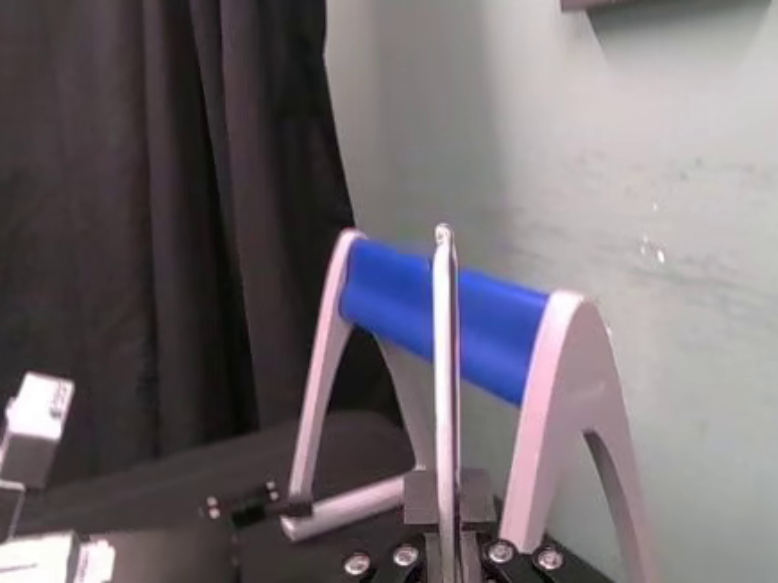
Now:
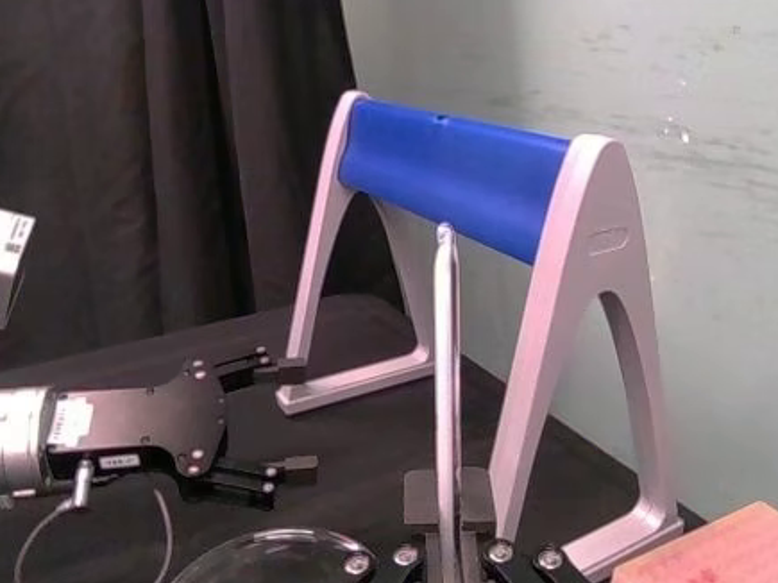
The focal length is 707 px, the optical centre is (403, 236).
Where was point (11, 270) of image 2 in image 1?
[55, 436]
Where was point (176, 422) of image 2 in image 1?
[193, 564]
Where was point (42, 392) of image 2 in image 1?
[67, 538]
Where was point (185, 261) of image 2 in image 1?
[186, 377]
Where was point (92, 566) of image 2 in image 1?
out of view
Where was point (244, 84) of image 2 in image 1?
[245, 208]
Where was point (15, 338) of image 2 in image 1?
hidden
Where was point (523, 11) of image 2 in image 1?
[505, 136]
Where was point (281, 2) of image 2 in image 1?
[280, 131]
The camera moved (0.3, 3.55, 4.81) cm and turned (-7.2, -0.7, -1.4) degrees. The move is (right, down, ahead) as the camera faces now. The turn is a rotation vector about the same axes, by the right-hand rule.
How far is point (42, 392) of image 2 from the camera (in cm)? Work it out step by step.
In image 1: (67, 538)
Lens distortion: small
With the camera's turn undone = (67, 538) rotated by (7.2, 0.7, 1.4) degrees = (86, 429)
Shift in x = 86 - 42 = 44 px
Pixels from centre = 86 - 403 = -317 px
Depth = (focal length * move right - pixels from centre * move ahead) / shift = (707 * 0.3 - (-317) * 4.81) / 44 = (212.1 - (-1524.77)) / 44 = 1736.87 / 44 = 39.5 cm
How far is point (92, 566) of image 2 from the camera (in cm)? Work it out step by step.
In image 1: out of view, so can't triangulate
Estimated depth ~ 45.7 cm
